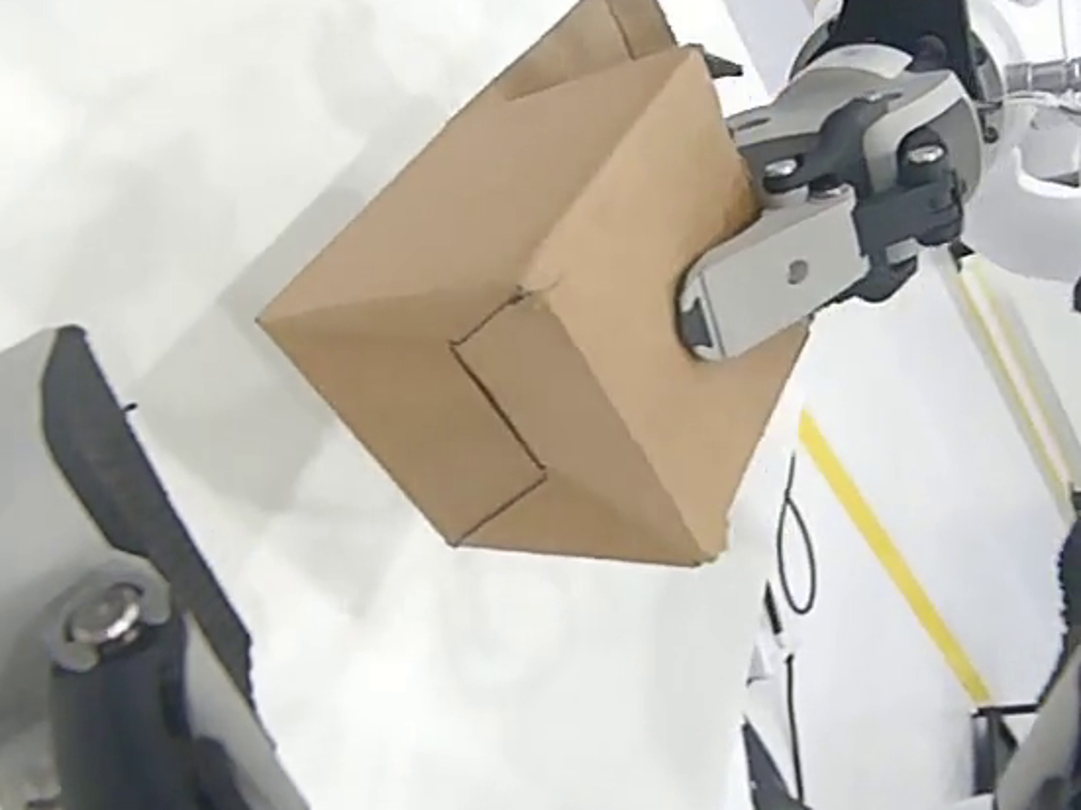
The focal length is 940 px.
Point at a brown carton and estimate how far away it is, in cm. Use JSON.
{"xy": [544, 293], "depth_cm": 16.0}
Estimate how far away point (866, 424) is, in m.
2.379
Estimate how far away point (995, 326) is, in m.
3.663
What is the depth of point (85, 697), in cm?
6.7
